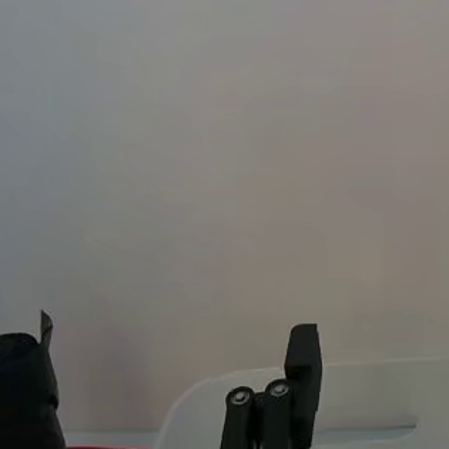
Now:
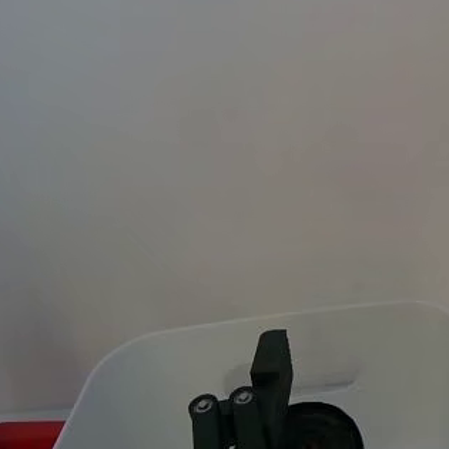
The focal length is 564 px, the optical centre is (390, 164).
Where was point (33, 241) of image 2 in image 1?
[119, 274]
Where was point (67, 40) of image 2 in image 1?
[165, 94]
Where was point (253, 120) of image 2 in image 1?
[328, 171]
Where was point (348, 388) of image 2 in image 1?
[413, 432]
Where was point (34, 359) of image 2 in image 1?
[111, 383]
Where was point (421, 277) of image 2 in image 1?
out of view
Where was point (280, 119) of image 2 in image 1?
[354, 171]
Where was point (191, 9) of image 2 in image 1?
[279, 68]
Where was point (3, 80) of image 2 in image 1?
[105, 128]
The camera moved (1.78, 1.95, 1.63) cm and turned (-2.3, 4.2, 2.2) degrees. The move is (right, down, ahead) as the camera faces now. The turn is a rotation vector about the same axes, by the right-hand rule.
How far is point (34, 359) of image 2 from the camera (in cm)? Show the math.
In image 1: (111, 383)
Lens distortion: small
Without the rotation = (111, 383) rotated by (2.3, -4.2, -2.2) degrees = (71, 377)
Parallax in x = 71 - 34 = 37 px
Pixels from centre = 71 - 390 = -319 px
Depth = (focal length · move right - pixels from centre · move ahead) / parallax = (564 · 1.78 - (-319) · 1.63) / 37 = (1003.92 - (-519.97)) / 37 = 1523.89 / 37 = 41.2 cm
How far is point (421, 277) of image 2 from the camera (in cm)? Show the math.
In image 1: out of view, so can't triangulate
Estimated depth ≈ 39.8 cm
